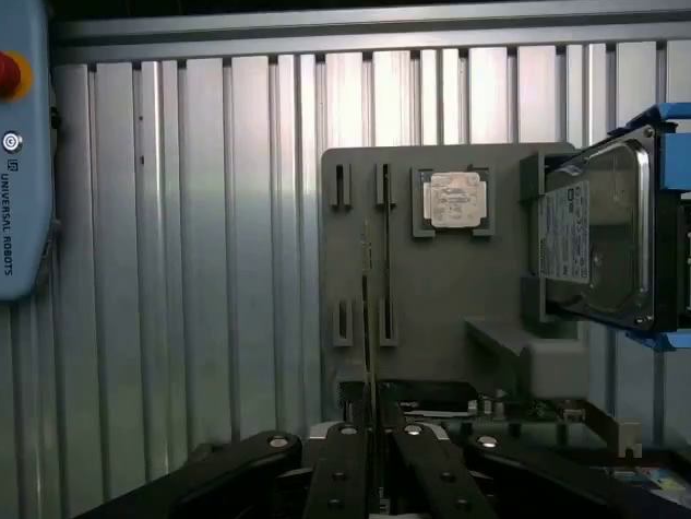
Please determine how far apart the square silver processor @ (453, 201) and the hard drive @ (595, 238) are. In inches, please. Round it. 4 inches.
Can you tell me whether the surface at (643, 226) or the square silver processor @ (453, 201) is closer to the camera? The surface at (643, 226).
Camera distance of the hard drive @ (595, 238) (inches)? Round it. 10 inches.
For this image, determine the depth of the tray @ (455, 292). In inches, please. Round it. 14 inches.
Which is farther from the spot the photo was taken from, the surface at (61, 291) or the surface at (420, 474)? The surface at (61, 291).
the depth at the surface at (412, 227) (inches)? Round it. 14 inches.
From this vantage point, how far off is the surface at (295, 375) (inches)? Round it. 14 inches.
